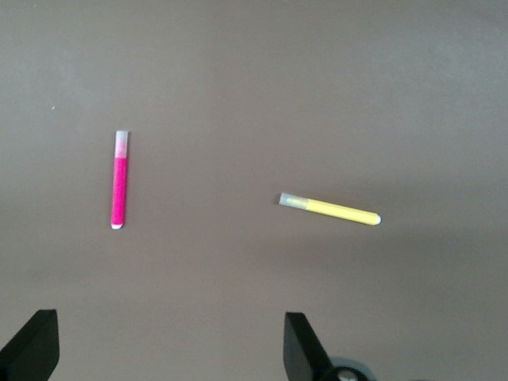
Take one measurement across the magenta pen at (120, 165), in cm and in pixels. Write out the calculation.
Physical size ≈ 13.3 cm
Edge pixels: (117, 229), (122, 131)
Apparent size = √((122 − 117)² + (229 − 131)²) = 98 px
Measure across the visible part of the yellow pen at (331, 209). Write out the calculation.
Physical size ≈ 13.5 cm
Edge pixels: (279, 198), (380, 220)
Apparent size = √((380 − 279)² + (220 − 198)²) = 103 px
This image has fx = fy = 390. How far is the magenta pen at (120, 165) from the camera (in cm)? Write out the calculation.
Depth = focal length × physical size ÷ apparent size = 390 × 13.3 ÷ 98 = 52.9 cm
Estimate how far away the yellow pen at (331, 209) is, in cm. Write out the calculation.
Depth = focal length × physical size ÷ apparent size = 390 × 13.5 ÷ 103 = 51.1 cm
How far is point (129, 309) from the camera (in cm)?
55.2
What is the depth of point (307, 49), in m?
0.482
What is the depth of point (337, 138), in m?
0.496
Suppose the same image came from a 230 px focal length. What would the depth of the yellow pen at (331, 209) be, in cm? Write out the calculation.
Depth = focal length × physical size ÷ apparent size = 230 × 13.5 ÷ 103 = 30.1 cm
